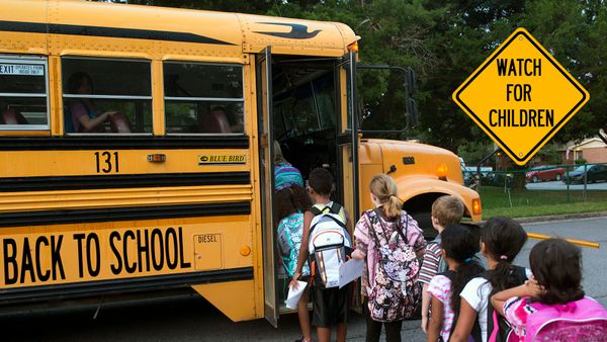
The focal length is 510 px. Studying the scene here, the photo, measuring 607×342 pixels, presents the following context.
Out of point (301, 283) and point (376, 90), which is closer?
point (301, 283)

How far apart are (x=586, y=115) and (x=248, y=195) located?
16346mm

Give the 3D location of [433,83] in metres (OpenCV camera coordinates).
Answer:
(4.71, -3.17, 18.45)

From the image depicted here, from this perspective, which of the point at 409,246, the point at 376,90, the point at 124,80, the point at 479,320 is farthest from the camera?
the point at 376,90

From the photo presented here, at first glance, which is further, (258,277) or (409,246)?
(258,277)

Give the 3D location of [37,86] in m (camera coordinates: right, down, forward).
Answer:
(-1.91, -0.61, 3.66)

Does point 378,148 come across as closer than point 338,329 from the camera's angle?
No

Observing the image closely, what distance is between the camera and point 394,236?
3.21m

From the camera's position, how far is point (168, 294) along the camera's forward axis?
13.5 feet

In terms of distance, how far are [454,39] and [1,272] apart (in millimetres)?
16376

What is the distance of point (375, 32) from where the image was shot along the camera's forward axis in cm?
1375

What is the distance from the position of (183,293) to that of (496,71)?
10.4 feet

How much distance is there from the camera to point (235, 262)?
13.6ft

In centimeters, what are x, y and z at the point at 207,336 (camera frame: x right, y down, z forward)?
(-84, 146, 448)

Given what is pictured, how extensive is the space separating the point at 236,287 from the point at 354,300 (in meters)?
1.02

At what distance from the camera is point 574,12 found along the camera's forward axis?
16172mm

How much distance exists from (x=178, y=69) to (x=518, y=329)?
304cm

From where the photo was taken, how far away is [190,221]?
402cm

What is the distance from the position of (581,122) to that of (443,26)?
582cm

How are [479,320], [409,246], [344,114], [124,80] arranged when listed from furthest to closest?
[344,114]
[124,80]
[409,246]
[479,320]

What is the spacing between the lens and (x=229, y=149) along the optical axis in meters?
4.16

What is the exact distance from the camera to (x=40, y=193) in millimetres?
3656

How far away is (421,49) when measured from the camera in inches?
619
